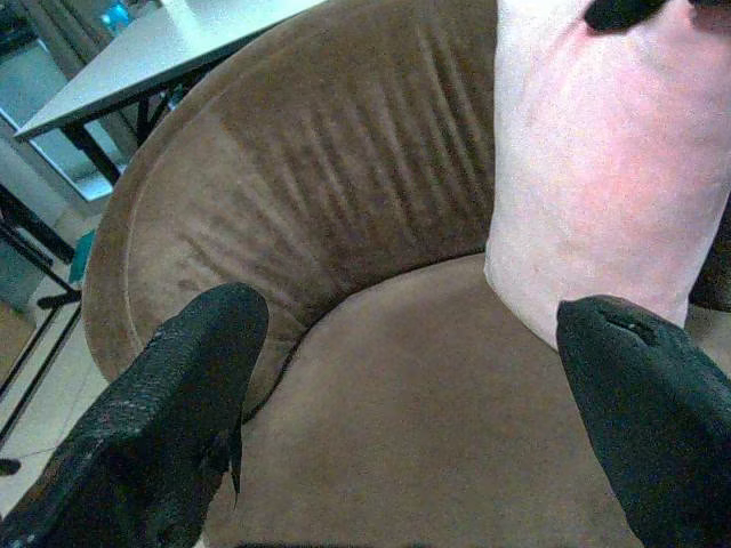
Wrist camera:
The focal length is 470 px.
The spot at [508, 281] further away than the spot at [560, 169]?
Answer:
Yes
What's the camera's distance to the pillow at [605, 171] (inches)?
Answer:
14.4 inches
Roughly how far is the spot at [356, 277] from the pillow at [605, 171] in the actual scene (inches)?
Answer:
17.4 inches
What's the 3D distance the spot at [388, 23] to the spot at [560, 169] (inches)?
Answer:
13.6 inches
